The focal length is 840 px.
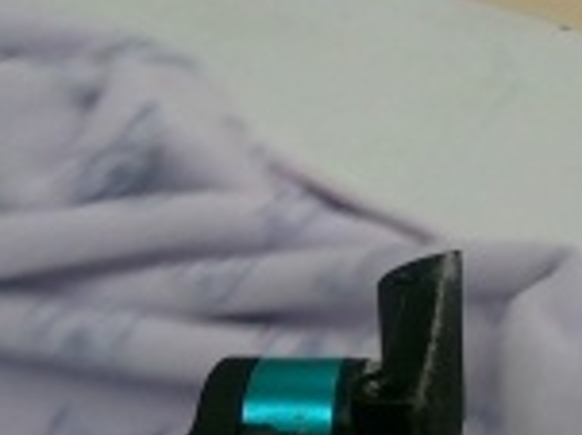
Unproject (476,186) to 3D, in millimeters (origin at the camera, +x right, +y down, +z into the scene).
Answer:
(60, -10, 270)

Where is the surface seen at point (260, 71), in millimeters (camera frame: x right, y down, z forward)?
(-9, -54, 332)

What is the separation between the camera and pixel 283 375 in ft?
0.280

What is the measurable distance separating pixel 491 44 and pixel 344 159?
0.094m

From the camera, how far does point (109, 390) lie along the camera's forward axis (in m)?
0.209

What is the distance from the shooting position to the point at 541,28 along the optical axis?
0.342 metres

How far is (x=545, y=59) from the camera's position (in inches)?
12.80

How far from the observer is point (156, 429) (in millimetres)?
201

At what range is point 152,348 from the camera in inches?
7.36

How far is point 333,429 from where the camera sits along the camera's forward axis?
0.080 m

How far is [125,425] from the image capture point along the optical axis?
204 millimetres

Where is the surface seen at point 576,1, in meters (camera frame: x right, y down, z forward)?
(0.138, -0.106, 0.399)

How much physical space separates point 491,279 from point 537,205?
0.081 meters

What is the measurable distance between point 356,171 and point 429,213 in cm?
3.2

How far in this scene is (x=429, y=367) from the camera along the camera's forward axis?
8.0cm
